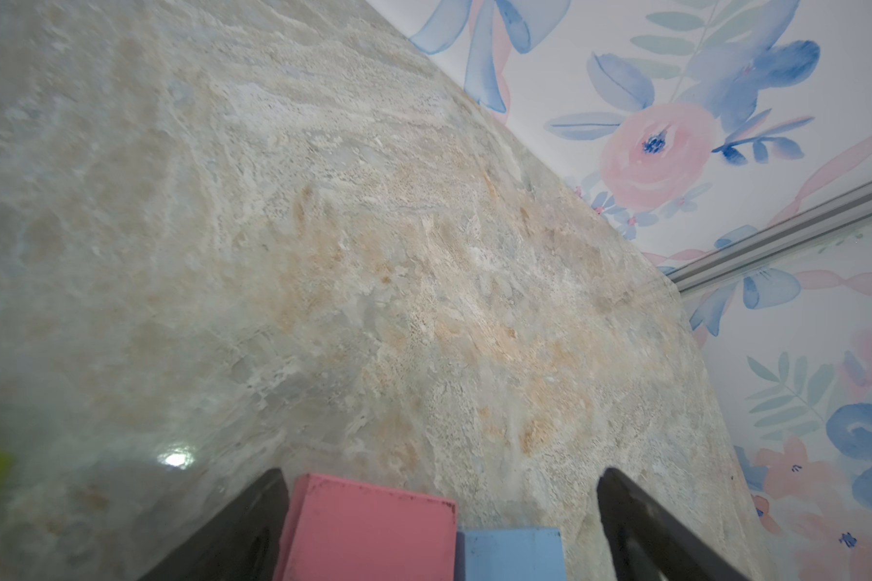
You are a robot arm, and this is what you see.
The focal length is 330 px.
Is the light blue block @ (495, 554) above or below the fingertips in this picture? below
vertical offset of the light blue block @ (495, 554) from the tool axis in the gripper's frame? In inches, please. down: 2.4 in
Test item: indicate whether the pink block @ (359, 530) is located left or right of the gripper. left
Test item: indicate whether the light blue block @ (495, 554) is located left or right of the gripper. right
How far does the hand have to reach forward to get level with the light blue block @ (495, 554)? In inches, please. 0.5 in
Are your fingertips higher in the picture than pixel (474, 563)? yes
